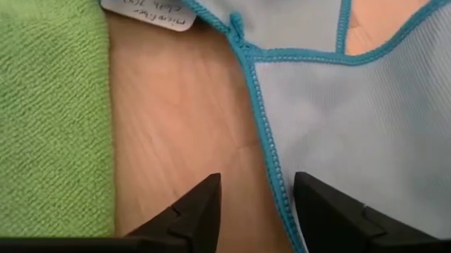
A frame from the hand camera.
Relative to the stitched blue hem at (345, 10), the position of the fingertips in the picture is lower.
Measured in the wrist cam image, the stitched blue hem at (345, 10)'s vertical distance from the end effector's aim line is 0.072 meters up.
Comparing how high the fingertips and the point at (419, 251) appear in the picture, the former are higher.
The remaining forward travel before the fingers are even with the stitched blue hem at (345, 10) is 0.072 meters.
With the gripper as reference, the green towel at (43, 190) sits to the left.
